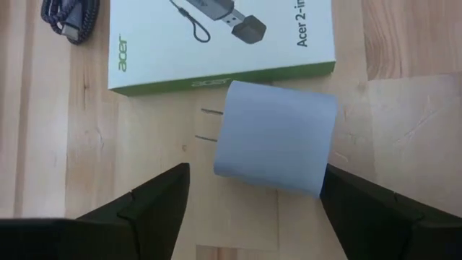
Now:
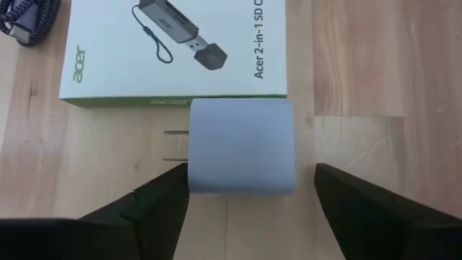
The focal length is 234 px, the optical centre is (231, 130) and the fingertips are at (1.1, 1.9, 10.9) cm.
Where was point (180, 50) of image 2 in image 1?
[216, 27]
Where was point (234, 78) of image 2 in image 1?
[275, 49]
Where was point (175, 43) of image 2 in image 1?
[211, 21]
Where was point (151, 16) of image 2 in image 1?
out of view
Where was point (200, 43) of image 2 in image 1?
[236, 17]
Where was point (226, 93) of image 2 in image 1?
[267, 66]
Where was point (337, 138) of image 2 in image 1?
[396, 103]
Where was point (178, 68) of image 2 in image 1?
[216, 46]
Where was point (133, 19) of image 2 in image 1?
[168, 2]
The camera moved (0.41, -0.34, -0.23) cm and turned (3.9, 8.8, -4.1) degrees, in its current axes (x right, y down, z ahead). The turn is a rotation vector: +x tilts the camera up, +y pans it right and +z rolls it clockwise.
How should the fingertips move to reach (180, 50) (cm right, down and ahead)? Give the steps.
Same point in image 1: (216, 27)
Lens distortion: small
Corrected for the turn = (216, 27) rotated by (-3.9, -8.8, 4.1) degrees = (187, 42)
Disparity in y = 42 - 50 = -8 px, too small to triangulate
Depth by eye: about 11.3 cm
Right of the camera = (x - centre x) * depth / focal length = (180 - 231) * 11.3 / 234 = -2.5 cm
Down from the camera = (y - centre y) * depth / focal length = (50 - 130) * 11.3 / 234 = -3.9 cm
Offset = (right, down, depth) - fingertips = (-2.5, -3.9, 11.3) - (1.1, 1.9, 10.9) = (-3.6, -5.8, 0.4) cm
Between the fingers? no
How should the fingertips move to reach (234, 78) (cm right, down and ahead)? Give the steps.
Same point in image 1: (275, 49)
Lens distortion: small
Corrected for the turn = (275, 49) rotated by (-3.9, -8.8, 4.1) degrees = (243, 70)
Disparity in x = 243 - 234 = 9 px, too small to triangulate
Depth by eye: about 10.8 cm
Right of the camera = (x - centre x) * depth / focal length = (234 - 231) * 10.8 / 234 = 0.1 cm
Down from the camera = (y - centre y) * depth / focal length = (78 - 130) * 10.8 / 234 = -2.4 cm
Offset = (right, down, depth) - fingertips = (0.1, -2.4, 10.8) - (1.1, 1.9, 10.9) = (-1.0, -4.3, -0.1) cm
Between the fingers? no
